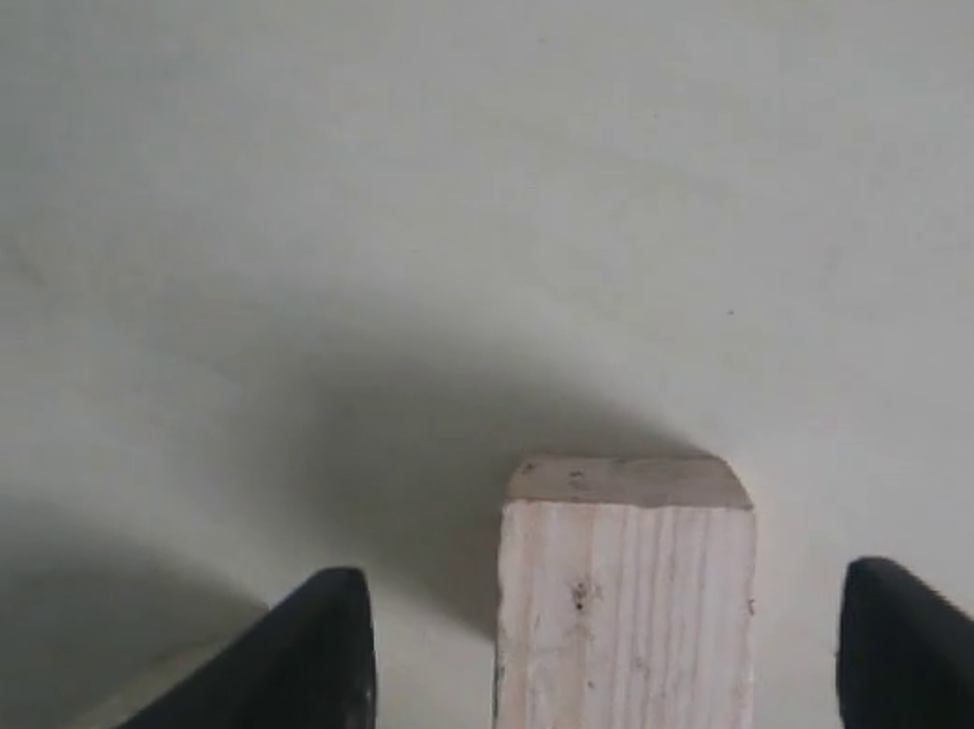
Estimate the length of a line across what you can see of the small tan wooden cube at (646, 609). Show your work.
Real size ~ 4.6 cm
Opposite edges: (499, 607), (752, 611)
Size in pixels = sqrt((752 - 499)**2 + (611 - 607)**2) = 253 px
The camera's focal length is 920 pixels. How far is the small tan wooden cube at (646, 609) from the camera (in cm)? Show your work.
Depth = focal length * real size / size in pixels = 920 * 4.6 / 253 = 16.7 cm
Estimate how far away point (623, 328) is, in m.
0.217
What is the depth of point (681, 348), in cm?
21.6
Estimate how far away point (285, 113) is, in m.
0.217
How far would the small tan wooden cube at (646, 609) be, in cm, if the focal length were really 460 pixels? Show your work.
Depth = focal length * real size / size in pixels = 460 * 4.6 / 253 = 8.4 cm
